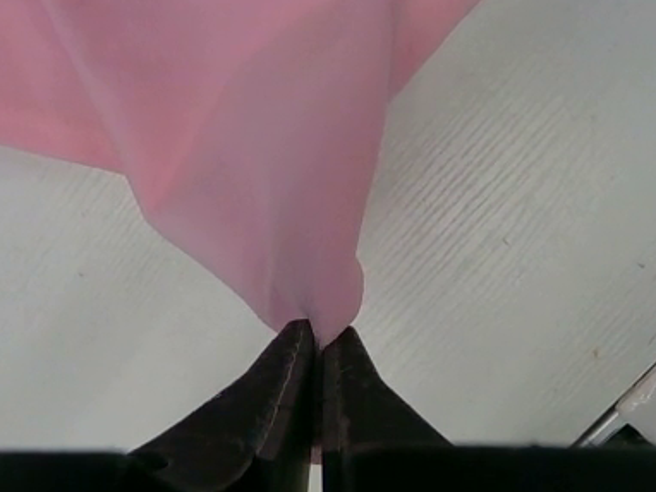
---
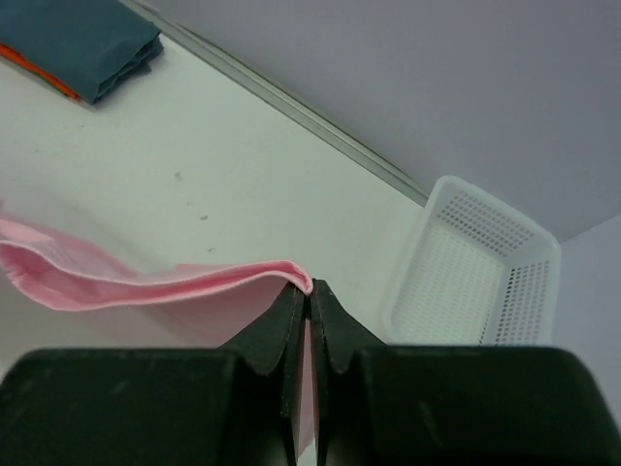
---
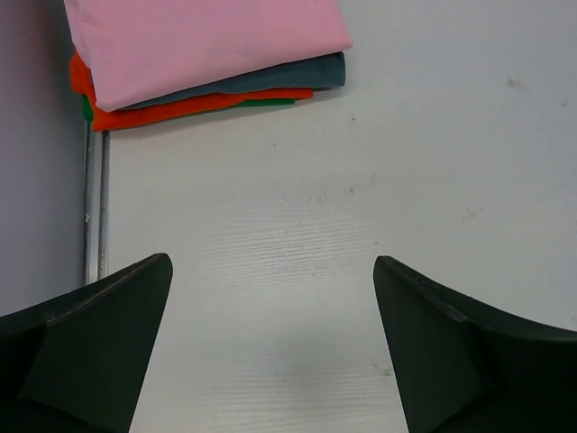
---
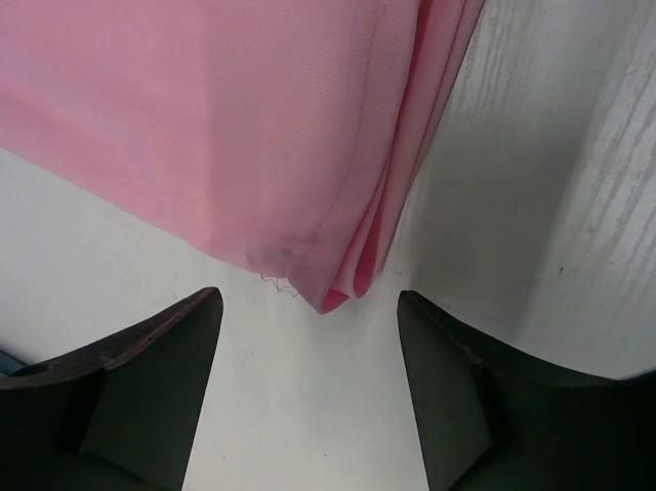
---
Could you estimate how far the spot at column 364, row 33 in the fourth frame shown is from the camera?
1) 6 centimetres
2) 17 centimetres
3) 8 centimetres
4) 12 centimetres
4) 12 centimetres

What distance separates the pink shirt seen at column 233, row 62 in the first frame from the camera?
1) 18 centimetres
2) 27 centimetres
2) 27 centimetres

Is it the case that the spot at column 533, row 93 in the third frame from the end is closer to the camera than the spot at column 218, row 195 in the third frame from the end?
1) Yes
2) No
1) Yes

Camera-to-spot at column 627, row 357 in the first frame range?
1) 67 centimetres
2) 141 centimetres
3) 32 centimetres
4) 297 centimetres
3) 32 centimetres

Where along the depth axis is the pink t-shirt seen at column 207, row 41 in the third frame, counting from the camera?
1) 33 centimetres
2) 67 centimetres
1) 33 centimetres

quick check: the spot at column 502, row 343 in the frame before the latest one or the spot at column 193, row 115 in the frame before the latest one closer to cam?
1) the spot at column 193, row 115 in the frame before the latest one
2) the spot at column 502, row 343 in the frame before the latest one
2) the spot at column 502, row 343 in the frame before the latest one

